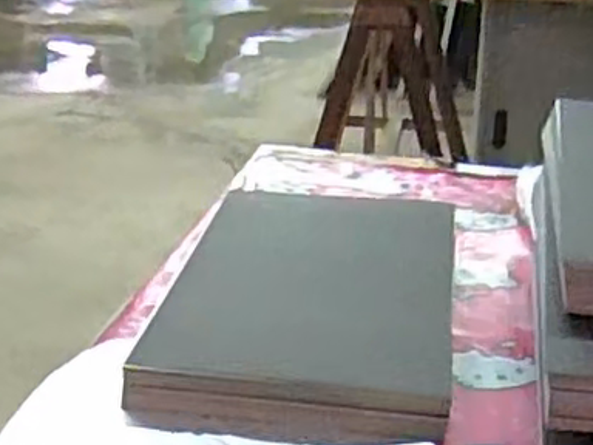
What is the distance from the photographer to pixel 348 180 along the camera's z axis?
122.5cm

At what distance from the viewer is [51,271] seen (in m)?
2.649

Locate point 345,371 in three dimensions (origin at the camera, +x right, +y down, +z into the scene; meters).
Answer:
(0.040, 0.122, 0.784)

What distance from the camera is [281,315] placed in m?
0.841

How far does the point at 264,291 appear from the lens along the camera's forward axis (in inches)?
34.33

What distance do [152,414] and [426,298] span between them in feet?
0.917

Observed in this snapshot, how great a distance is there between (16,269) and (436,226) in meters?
1.850

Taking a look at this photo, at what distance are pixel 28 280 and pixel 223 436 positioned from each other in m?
1.982

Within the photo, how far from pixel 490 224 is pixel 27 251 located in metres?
1.928

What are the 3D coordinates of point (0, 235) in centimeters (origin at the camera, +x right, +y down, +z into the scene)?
(-84.8, 3.8, 278.7)

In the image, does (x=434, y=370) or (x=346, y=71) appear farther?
(x=346, y=71)

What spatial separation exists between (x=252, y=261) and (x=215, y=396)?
19.2 centimetres

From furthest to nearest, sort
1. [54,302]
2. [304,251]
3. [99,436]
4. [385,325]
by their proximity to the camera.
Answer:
[54,302] > [304,251] > [385,325] > [99,436]

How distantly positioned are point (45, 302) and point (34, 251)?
273 millimetres

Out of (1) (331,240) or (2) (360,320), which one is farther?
(1) (331,240)

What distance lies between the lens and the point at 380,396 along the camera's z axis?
29.10 inches

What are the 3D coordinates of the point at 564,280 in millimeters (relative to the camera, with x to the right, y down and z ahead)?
(178, 38, 635)

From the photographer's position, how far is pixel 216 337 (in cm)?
80.2

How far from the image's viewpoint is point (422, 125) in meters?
2.253

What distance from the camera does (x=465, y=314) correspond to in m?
0.922

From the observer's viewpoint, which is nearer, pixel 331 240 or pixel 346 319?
pixel 346 319

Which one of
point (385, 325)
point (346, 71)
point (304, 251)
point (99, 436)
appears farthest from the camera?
point (346, 71)

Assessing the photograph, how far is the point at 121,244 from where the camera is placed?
287.5cm
